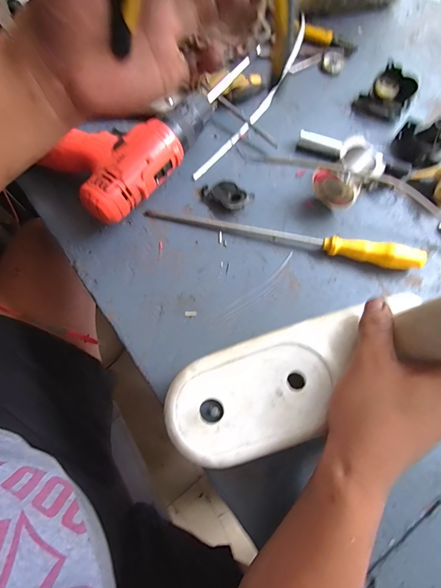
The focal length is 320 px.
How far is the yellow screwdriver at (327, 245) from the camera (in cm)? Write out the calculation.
Edge pixels: (147, 216), (428, 254)
Real span across the view ~ 30.7 cm
Apparent span = sqrt((428 - 147)**2 + (254 - 216)**2) = 284 px
Depth = focal length * real span / apparent span = 320 * 30.7 / 284 = 34.6 cm
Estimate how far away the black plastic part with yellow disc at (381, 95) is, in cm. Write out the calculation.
Edge pixels: (401, 67), (361, 113)
Real span across the view ~ 7.6 cm
Apparent span = sqrt((401 - 361)**2 + (113 - 67)**2) = 61 px
Depth = focal length * real span / apparent span = 320 * 7.6 / 61 = 39.9 cm
